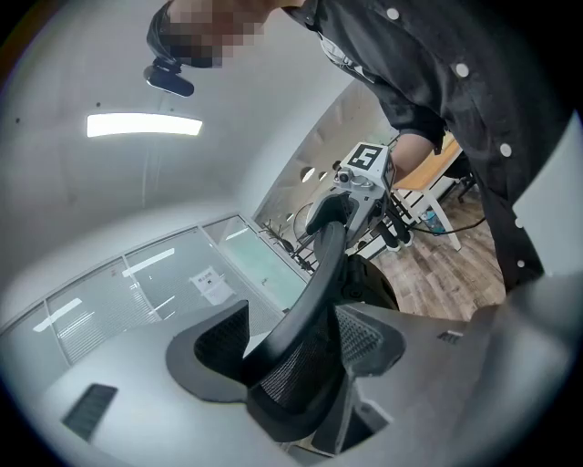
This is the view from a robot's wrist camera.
Q1. Does the point at 387,233 fall at a range of less than 100 centimeters from the camera? Yes or no?
A1. no

Q2. How far back is the point at 298,150 relative to the point at 403,225, as seen by the camera in cm? Digits only.
A2. 64

Q3. The point at 370,127 is how far from the camera in cm? Digits only.
A3. 523

Q4. Give the depth of the point at 232,190 relative to the camera. Report lengths in cm. Digits only.
A4. 290

